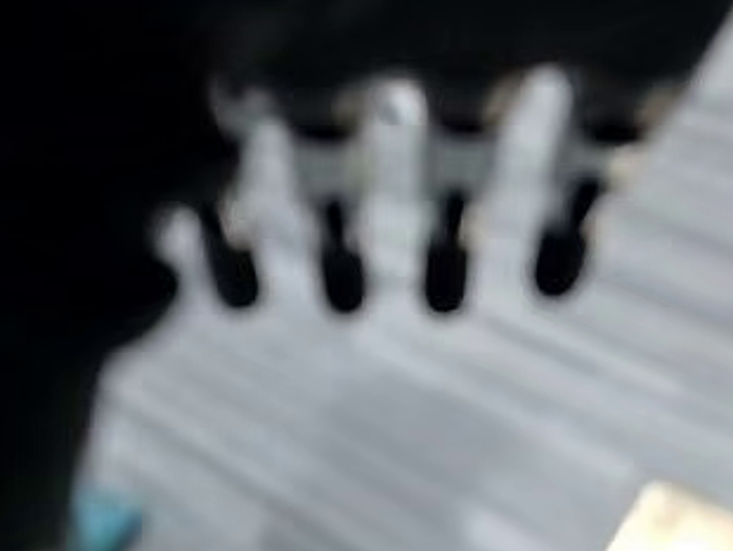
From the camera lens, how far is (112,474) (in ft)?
2.586

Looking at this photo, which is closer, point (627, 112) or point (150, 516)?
point (627, 112)

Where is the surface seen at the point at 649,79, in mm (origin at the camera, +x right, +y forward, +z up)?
(37, 102, 25)

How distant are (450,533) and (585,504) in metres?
0.128

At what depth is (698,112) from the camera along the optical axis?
913mm

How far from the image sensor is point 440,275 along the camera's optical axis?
17.2 cm

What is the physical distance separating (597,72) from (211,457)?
0.733 meters

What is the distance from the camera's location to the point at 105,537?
27.85 inches

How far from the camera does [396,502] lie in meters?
0.697

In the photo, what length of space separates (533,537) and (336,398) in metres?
0.255

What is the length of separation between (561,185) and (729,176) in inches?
31.72

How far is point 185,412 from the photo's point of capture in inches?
32.08

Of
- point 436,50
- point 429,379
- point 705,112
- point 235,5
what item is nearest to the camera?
point 235,5

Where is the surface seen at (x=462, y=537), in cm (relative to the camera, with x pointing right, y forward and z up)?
(8.9, 66.0, -24.2)

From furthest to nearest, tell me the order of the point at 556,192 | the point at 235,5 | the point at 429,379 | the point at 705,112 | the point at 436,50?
the point at 705,112
the point at 429,379
the point at 556,192
the point at 436,50
the point at 235,5

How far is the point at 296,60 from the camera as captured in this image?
0.105m

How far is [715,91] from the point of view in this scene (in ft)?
3.036

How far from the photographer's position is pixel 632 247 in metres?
0.819

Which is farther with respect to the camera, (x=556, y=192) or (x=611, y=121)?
(x=556, y=192)

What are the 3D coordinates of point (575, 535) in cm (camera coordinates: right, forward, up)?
(19.0, 63.8, -23.3)

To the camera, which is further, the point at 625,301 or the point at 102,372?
the point at 625,301

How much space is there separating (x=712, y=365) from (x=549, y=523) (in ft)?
0.753

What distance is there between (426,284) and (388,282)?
0.687 m
